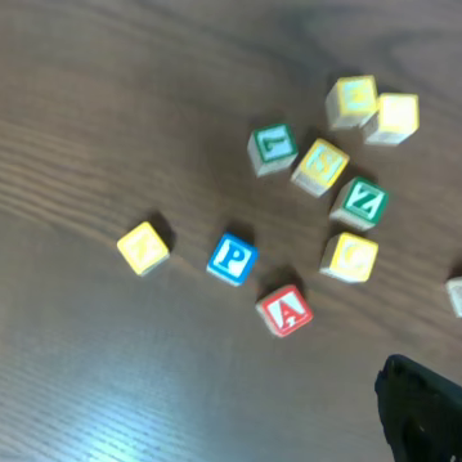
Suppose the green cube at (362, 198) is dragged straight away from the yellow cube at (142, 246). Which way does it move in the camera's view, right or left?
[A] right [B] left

[A] right

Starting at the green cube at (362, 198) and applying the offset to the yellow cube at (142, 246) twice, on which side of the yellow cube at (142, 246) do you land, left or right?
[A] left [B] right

[A] left

